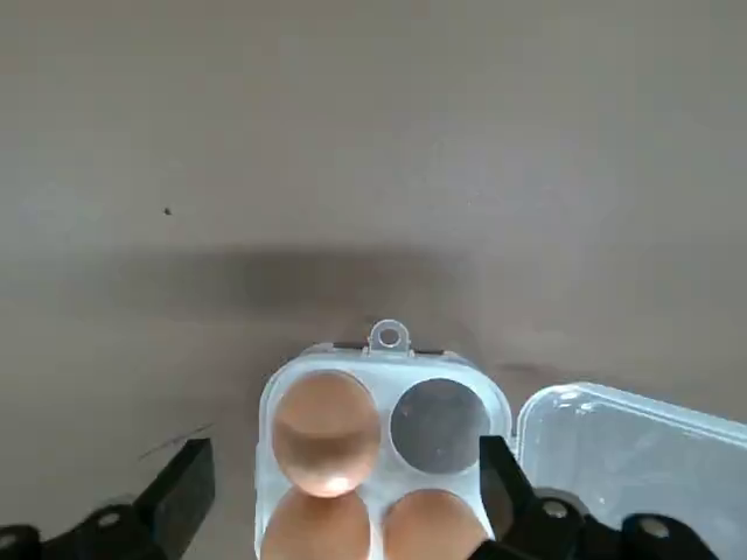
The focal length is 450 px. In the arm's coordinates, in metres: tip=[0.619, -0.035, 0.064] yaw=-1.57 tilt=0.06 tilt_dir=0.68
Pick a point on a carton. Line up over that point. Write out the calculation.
Carton: at (386, 349)
Spot straight below the gripper: (354, 423)
Gap right in the picture ≈ 0.013 m
Gap up in the picture ≈ 0.024 m
Picture right, in the arm's axes = (cos(yaw), sin(yaw)) = (cos(-1.57), sin(-1.57)) = (0.001, -1.000)
Picture up, in the arm's axes = (-sin(yaw), cos(yaw)) = (1.000, 0.001)
Move = gap right × picture right + gap up × picture up = 0.013 × (0.001, -1.000) + 0.024 × (1.000, 0.001) = (0.024, -0.013) m
Goal = tip + move = (0.619, -0.035) + (0.024, -0.013) = (0.643, -0.048) m
Distance to move = √(0.024² + (-0.013)²) = 0.027 m
Lined up before moving (within 0.02 m)? 0.027 ≥ 0.02, so no
